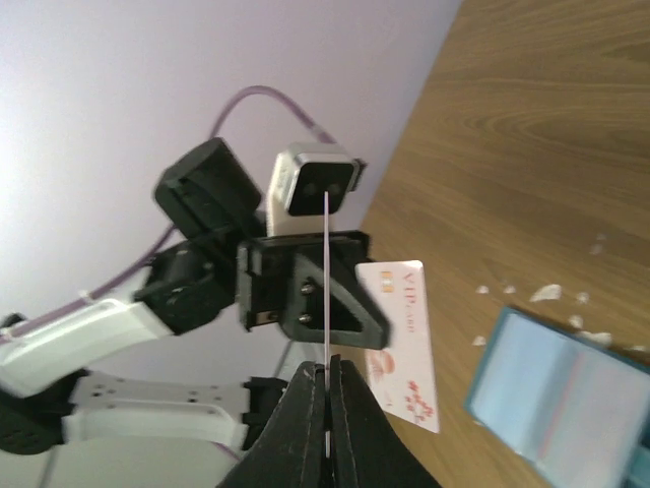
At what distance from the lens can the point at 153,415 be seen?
45.0cm

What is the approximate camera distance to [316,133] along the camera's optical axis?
708mm

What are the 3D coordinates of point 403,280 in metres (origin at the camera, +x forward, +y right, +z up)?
(0.205, 0.040, -0.018)

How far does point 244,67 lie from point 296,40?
97 millimetres

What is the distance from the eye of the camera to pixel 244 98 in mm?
664

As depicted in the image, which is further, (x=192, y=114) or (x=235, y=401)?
(x=192, y=114)

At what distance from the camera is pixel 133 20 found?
23.30 inches

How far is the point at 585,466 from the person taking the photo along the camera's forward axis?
0.25 m

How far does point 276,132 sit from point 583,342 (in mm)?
557

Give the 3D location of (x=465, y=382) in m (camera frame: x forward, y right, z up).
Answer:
(0.386, 0.136, -0.134)

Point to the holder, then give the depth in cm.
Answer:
[569, 391], 28.1 cm

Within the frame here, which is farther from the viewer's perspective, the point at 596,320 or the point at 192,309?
the point at 192,309

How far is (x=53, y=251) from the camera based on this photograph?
667 millimetres

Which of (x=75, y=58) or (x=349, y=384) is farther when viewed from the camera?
(x=75, y=58)

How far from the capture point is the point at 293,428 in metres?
0.06

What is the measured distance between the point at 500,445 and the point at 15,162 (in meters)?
0.75

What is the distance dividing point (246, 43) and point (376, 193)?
12.91 inches

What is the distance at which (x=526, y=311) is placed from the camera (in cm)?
34.8
